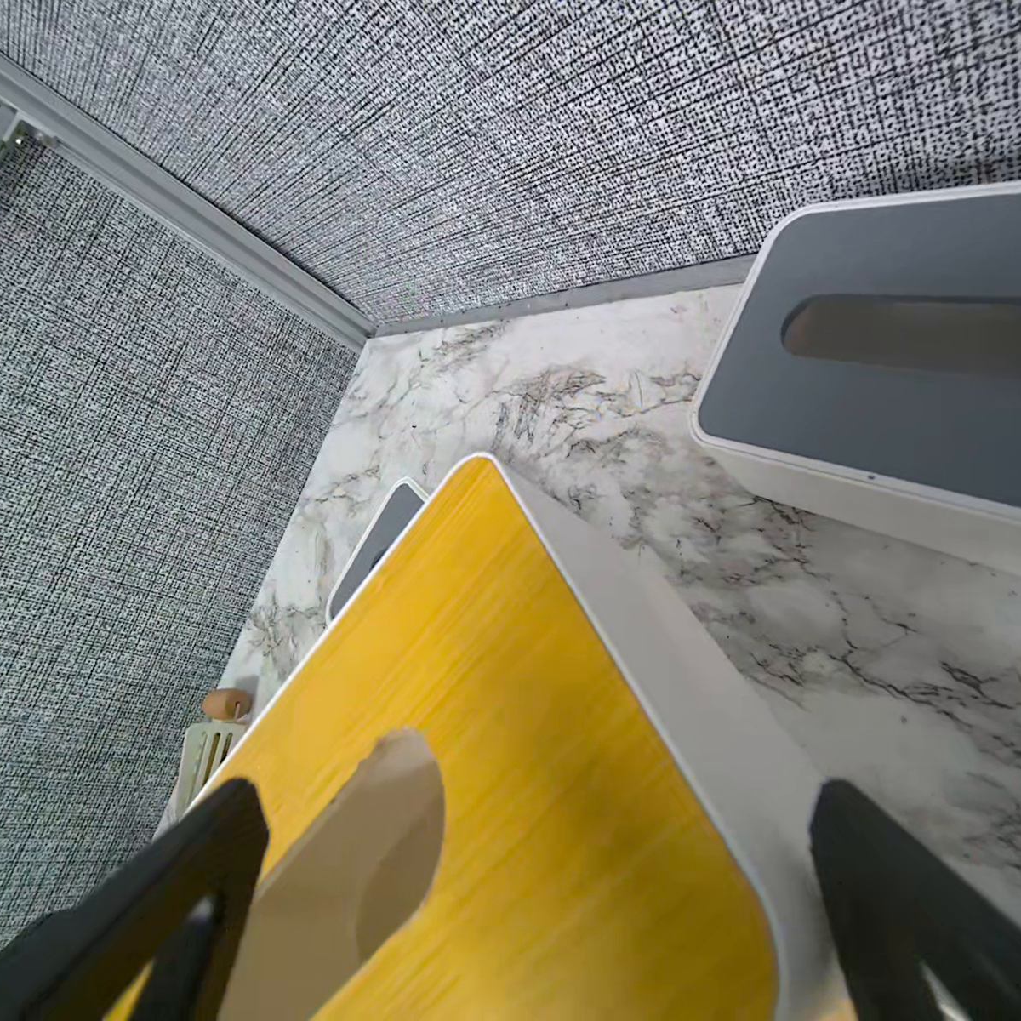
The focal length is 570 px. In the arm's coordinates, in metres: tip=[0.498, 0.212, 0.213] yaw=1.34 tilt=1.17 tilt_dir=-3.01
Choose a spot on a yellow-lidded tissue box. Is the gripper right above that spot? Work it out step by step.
Yellow-lidded tissue box: pixel (520, 709)
Spot straight below the gripper: (587, 827)
Gap right in the picture ~ -0.014 m
Gap up in the picture ~ 0.021 m
Picture right, in the arm's axes = (cos(yaw), sin(yaw)) = (cos(1.34), sin(1.34)) = (0.229, 0.973)
Picture up, in the arm's axes = (-sin(yaw), cos(yaw)) = (-0.973, 0.229)
Move = gap right * picture right + gap up * picture up = -0.014 * (0.229, 0.973) + 0.021 * (-0.973, 0.229) = (-0.024, -0.009) m
Target = tip + move = (0.498, 0.212) + (-0.024, -0.009) = (0.474, 0.203) m
Distance to move = sqrt((-0.024)**2 + (-0.009)**2) = 0.026 m
Lined up (within 0.02 m)? 0.026 >= 0.02, so no
